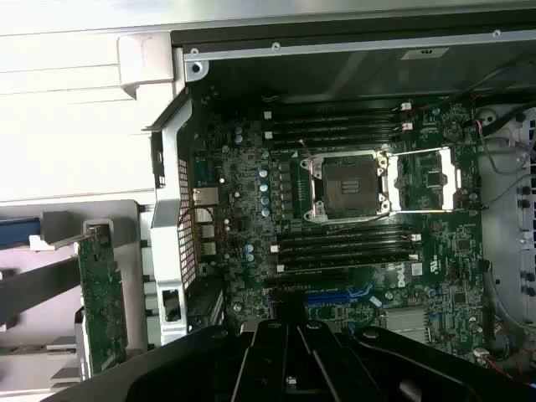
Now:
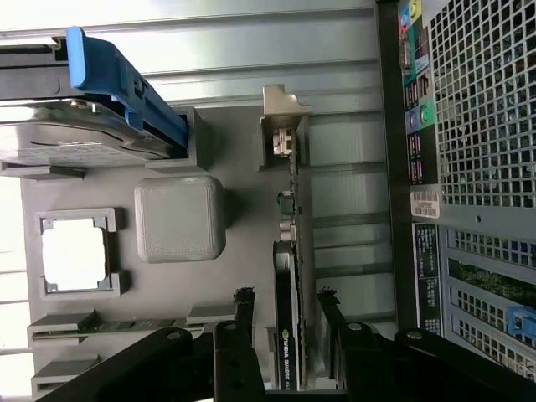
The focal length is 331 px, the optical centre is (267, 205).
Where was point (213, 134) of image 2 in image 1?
[72, 219]
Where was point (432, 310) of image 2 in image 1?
hidden
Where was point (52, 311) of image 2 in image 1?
out of view
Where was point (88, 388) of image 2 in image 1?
on the gripper
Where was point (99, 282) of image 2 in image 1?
out of view
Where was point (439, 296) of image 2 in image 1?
hidden
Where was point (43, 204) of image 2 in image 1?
out of view
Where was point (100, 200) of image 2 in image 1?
out of view
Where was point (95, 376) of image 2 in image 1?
on the gripper
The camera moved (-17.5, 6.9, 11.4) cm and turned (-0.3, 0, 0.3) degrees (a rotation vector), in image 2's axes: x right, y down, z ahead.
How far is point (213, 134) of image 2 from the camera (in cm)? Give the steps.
In image 1: (72, 219)
Lens distortion: small
With the camera's turn undone = (72, 219) rotated by (0.3, 0, -0.3) degrees = (72, 218)
Disparity in x = 72 - 213 = -141 px
Pixels from centre = 72 - 267 = -195 px
Depth = (focal length * move right - pixels from centre * move ahead) / disparity = (331 * (-17.5) - (-195) * 11.4) / (-141) = (-5792.5 - (-2223)) / (-141) = -3569.5 / (-141) = 25.3 cm
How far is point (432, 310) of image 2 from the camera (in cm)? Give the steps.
In image 1: hidden, so can't triangulate
Depth by eye ≈ 24.1 cm
